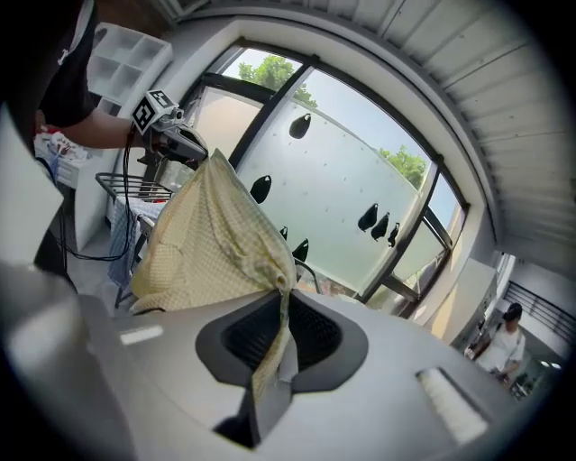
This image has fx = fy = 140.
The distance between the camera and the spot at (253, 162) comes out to 106.8cm.
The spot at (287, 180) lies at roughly 109.5cm from the camera.
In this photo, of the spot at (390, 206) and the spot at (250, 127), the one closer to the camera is the spot at (250, 127).
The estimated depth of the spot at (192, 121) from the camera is 105.2cm.
